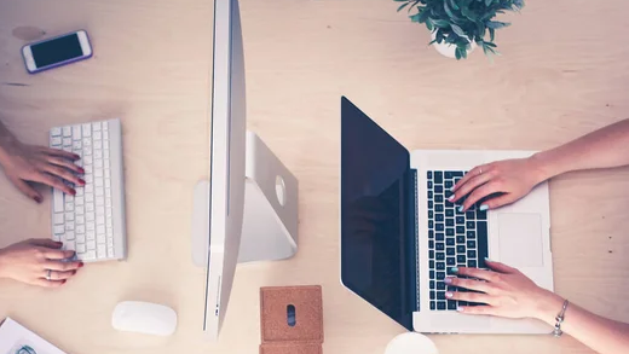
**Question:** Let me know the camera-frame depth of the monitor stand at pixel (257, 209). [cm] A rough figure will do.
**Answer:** About 207 cm.

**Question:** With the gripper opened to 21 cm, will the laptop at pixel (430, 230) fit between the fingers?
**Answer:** No.

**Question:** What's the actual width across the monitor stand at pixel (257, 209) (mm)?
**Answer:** I'd estimate 207 mm.

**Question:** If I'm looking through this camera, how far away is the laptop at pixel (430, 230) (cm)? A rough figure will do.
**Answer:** The laptop at pixel (430, 230) sits about 215 cm away.

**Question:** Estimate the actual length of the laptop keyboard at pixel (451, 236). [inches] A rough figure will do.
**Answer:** 10 in end to end.

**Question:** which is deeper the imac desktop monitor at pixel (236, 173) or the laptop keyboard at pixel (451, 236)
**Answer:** The laptop keyboard.

